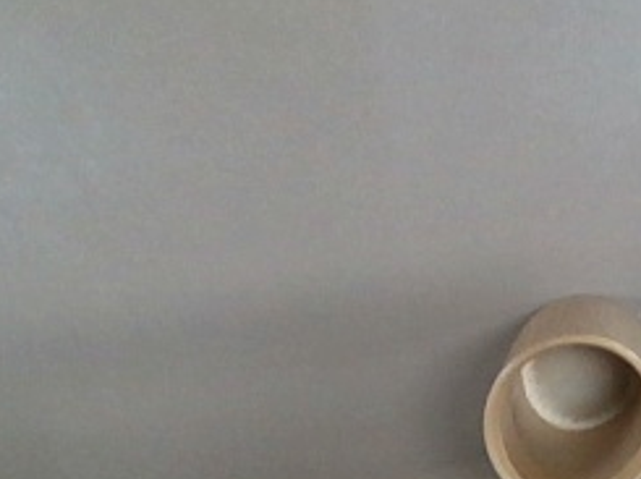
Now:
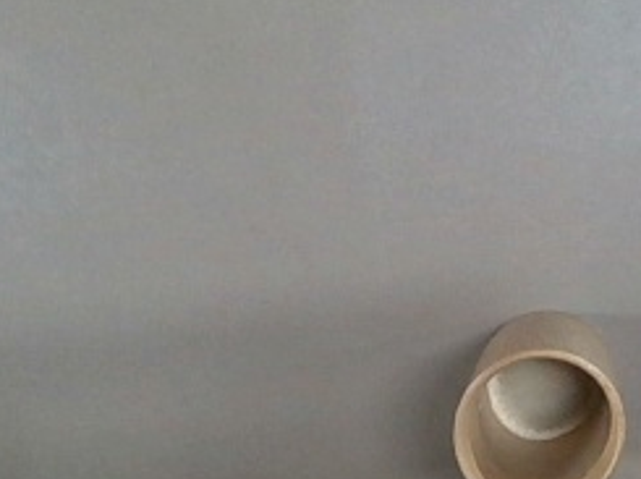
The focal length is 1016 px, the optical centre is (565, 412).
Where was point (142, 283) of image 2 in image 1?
[164, 269]
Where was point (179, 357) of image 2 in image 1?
[203, 345]
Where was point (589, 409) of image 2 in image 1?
[628, 398]
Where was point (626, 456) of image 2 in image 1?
out of view
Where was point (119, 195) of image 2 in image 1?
[139, 177]
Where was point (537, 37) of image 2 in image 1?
[571, 4]
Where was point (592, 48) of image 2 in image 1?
[630, 14]
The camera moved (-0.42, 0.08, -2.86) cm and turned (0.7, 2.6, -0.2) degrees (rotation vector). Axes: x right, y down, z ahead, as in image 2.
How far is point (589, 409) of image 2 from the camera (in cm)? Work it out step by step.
Match in image 1: (628, 398)
Lens distortion: small
Corrected for the turn = (628, 398) rotated by (-0.7, -2.6, 0.2) degrees = (582, 411)
Disparity in x = 582 - 589 = -7 px, too small to triangulate
Depth ≈ 57.9 cm
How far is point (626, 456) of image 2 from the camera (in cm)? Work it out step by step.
Match in image 1: out of view, so can't triangulate
Depth ≈ 60.4 cm
